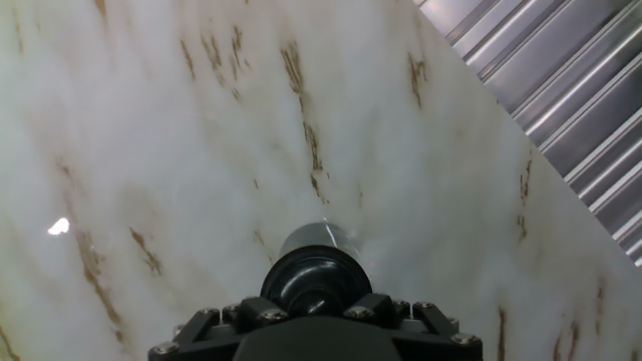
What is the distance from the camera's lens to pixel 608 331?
49.0 centimetres

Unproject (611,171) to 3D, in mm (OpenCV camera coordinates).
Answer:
(265, -4, 420)

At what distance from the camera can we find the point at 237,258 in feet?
1.201

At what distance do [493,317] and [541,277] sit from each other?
61 millimetres

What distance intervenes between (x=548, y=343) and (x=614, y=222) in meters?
0.143

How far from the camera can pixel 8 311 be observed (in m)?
0.341

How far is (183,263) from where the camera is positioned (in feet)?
1.173

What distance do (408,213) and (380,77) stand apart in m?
0.118

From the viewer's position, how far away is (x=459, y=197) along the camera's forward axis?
1.282 feet

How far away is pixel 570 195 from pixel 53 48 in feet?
1.408

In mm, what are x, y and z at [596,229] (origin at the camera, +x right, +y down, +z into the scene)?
(262, 51, 438)

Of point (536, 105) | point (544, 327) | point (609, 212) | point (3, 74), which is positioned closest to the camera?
point (3, 74)

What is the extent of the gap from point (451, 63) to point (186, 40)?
0.196 m

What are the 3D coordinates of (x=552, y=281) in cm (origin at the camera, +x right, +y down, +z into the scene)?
(22.4, 10.3, 44.7)

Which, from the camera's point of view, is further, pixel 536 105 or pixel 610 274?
pixel 610 274

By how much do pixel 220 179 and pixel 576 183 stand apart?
317 mm

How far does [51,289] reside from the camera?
342 millimetres

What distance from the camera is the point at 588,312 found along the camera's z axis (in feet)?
1.554

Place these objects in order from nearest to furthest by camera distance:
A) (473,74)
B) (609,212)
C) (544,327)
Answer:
(473,74), (609,212), (544,327)

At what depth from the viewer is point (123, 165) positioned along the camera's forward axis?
0.323 metres

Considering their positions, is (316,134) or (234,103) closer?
(234,103)

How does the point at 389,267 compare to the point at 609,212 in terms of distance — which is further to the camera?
the point at 609,212

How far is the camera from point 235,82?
0.319 metres
